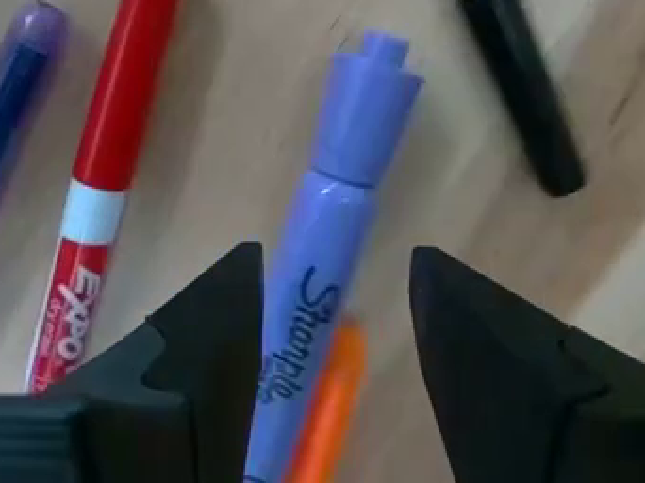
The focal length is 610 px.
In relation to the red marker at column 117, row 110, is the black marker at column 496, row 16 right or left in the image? Right
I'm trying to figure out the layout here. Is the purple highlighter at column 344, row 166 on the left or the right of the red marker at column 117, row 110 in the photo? Right
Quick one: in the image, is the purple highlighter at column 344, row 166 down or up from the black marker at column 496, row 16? Down
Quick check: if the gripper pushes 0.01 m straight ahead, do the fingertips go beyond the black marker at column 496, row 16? No
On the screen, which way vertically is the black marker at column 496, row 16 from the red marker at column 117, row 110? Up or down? Up
